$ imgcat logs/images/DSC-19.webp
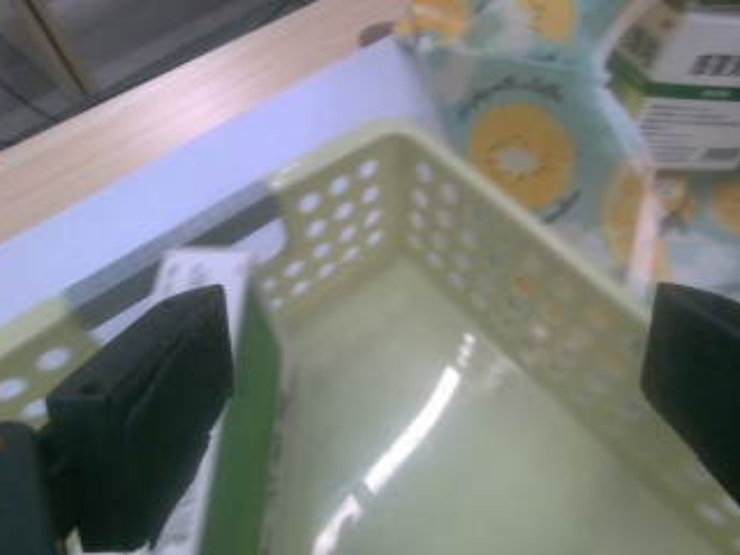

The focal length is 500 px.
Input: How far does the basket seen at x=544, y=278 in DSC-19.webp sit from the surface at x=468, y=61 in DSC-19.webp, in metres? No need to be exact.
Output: 0.10 meters
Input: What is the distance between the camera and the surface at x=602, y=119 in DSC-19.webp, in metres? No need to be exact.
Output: 0.20 meters
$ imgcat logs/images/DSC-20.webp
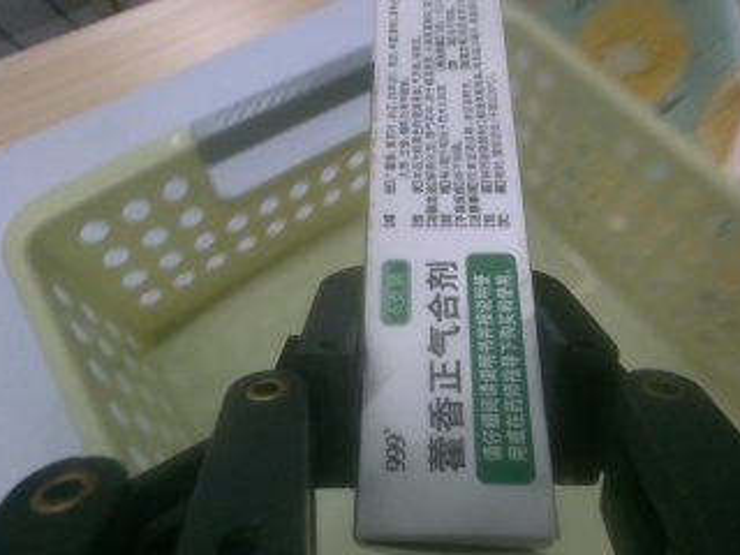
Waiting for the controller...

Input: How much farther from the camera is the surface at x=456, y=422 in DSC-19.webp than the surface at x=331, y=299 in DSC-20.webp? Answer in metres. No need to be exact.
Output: 0.14 meters
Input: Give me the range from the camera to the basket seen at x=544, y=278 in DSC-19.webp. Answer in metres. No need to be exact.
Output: 0.18 meters
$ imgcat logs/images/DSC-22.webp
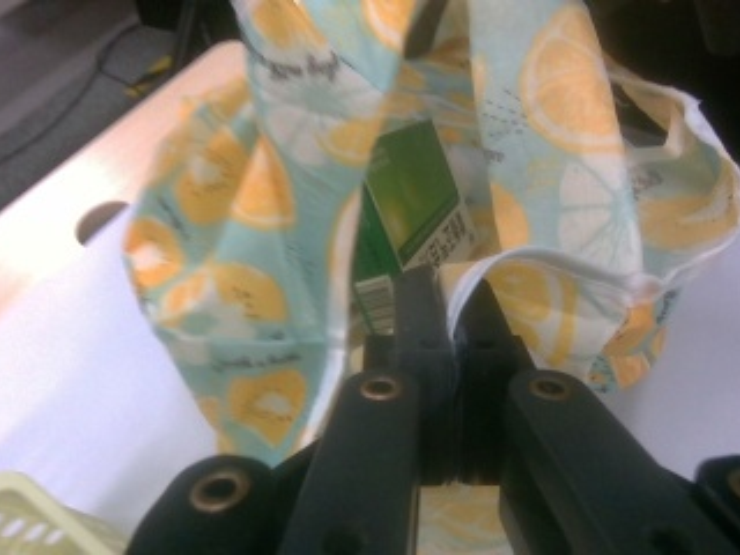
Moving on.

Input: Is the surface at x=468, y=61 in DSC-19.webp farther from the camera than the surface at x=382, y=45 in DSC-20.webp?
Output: Yes
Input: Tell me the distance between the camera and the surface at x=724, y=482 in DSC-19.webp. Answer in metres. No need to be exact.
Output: 0.07 meters
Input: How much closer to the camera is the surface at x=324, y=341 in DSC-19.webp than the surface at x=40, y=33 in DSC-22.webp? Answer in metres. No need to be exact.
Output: 1.40 meters
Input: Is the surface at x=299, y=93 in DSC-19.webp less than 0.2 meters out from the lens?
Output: No
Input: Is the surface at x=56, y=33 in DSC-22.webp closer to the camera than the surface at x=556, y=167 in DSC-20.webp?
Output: No
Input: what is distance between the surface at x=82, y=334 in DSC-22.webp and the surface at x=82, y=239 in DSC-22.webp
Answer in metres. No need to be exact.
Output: 0.10 meters
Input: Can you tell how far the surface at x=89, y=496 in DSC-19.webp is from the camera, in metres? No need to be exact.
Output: 0.06 meters
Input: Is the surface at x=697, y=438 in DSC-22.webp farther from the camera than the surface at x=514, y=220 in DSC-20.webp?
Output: Yes
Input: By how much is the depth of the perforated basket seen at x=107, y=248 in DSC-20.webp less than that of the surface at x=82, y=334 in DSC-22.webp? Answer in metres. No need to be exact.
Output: 0.16 meters
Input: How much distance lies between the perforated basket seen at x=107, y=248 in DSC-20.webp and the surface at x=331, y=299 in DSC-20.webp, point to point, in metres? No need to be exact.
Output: 0.13 meters
